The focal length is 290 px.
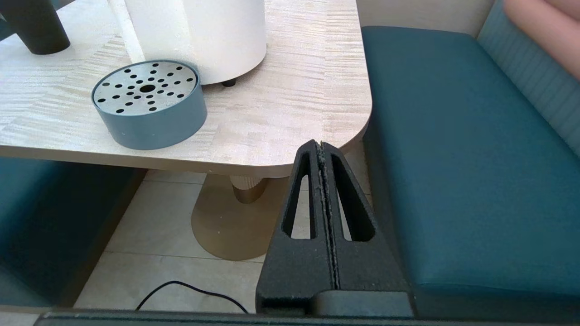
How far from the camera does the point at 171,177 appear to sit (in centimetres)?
124.2

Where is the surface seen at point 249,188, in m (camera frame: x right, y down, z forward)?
(-0.157, 0.089, 1.106)

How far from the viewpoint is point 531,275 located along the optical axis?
1.776ft

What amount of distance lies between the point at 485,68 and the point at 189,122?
114.3cm

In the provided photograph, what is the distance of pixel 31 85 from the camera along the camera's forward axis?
437 mm

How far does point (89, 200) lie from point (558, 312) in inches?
47.73

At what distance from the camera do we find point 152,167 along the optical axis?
1.109 feet

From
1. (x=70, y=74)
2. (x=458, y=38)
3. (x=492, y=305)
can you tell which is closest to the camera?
(x=70, y=74)

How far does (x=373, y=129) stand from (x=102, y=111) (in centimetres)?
78.3

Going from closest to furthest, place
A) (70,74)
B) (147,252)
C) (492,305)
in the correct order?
(70,74)
(492,305)
(147,252)

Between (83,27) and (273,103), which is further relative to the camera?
(83,27)

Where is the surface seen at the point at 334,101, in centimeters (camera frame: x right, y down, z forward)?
(6.0, -8.9, 40.7)

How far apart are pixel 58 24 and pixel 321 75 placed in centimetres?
46.2

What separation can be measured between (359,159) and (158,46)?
980 millimetres

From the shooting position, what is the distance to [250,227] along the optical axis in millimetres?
1068

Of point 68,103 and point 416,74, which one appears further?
point 416,74

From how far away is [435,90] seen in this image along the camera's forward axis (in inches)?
37.91

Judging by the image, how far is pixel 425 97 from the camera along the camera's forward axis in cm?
93.9

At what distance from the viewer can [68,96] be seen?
0.417 m

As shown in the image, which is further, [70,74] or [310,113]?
[70,74]

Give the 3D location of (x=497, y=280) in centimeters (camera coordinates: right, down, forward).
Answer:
(38.6, 21.6, 53.7)

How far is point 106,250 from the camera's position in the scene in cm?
101.6

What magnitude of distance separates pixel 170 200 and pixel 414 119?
36.94 inches
